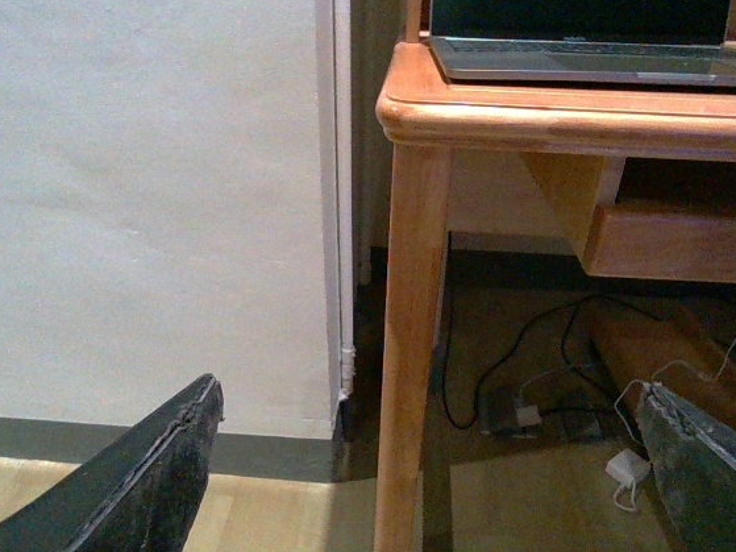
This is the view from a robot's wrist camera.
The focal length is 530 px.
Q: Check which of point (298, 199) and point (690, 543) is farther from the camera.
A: Point (298, 199)
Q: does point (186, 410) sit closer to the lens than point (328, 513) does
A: Yes
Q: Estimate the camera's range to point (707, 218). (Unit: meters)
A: 0.318m
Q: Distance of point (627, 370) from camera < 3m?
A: Yes
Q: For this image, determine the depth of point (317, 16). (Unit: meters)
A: 0.590m
